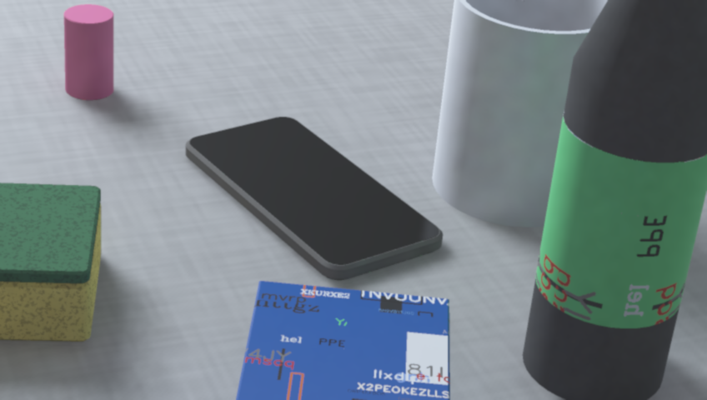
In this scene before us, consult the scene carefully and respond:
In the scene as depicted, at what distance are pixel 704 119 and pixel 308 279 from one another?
0.677ft

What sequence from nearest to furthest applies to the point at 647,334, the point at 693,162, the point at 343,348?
the point at 343,348 → the point at 693,162 → the point at 647,334

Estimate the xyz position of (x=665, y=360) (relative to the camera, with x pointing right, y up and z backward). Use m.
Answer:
(0.130, -0.067, -0.615)

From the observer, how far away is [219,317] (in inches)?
25.22

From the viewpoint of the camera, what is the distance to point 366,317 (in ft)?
1.751

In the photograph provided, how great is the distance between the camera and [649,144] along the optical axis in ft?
1.793

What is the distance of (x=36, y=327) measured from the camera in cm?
61.0

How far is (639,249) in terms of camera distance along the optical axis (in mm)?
569

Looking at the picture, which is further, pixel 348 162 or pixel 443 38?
pixel 443 38

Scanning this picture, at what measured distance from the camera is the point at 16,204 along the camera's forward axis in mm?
640

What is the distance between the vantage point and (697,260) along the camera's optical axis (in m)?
0.715

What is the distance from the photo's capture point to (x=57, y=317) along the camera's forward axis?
0.608 meters

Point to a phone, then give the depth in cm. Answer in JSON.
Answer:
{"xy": [313, 197], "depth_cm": 72.0}

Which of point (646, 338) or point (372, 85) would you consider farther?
point (372, 85)

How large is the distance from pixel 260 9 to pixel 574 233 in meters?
0.409

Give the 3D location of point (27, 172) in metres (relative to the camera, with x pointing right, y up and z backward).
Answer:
(-0.162, 0.014, -0.735)

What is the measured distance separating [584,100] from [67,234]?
0.734ft

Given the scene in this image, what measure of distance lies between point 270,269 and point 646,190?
0.637 ft
